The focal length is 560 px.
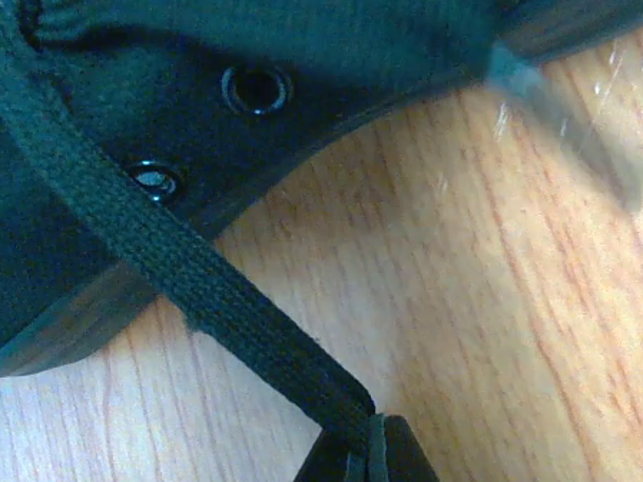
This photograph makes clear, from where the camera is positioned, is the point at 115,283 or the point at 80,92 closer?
the point at 80,92

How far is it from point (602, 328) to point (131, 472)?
0.11 meters

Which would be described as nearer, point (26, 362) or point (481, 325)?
point (481, 325)

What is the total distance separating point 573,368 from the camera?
3.32 inches

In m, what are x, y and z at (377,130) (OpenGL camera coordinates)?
(0.010, 0.020, -0.103)

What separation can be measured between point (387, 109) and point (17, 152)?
0.158 feet

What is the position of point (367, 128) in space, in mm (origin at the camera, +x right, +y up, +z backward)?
(9, 21, -105)

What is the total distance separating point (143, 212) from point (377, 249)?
0.05 m

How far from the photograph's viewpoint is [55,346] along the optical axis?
11.7 centimetres

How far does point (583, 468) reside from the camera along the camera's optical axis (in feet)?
0.27

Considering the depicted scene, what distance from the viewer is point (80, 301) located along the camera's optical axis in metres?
0.10

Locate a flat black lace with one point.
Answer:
[156, 239]

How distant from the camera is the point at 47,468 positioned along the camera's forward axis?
0.15 metres

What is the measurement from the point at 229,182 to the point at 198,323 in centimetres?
1.9

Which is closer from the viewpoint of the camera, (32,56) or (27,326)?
(32,56)

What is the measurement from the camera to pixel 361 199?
105 millimetres

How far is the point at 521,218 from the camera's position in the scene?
89mm

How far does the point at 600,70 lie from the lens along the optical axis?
0.08 metres
